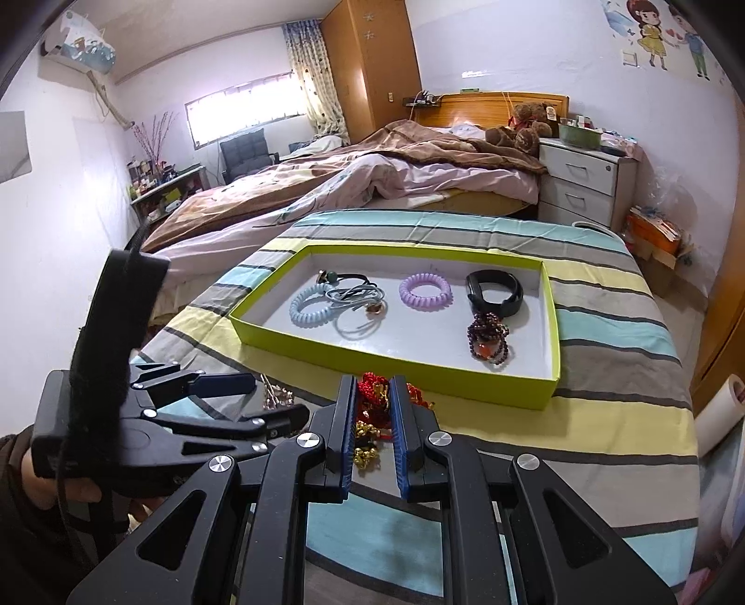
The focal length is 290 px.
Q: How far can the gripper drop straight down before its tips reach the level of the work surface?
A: 64 millimeters
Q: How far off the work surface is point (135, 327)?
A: 130 millimeters
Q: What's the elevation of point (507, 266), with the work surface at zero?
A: 21 millimeters
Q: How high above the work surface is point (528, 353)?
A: 0 millimeters
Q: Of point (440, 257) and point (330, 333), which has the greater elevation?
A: point (440, 257)
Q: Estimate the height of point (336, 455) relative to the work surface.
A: 100 millimeters
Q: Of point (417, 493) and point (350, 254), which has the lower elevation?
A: point (350, 254)
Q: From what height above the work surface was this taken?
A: 172 millimeters
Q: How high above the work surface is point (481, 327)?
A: 21 millimeters
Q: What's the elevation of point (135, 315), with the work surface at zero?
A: 134 millimeters
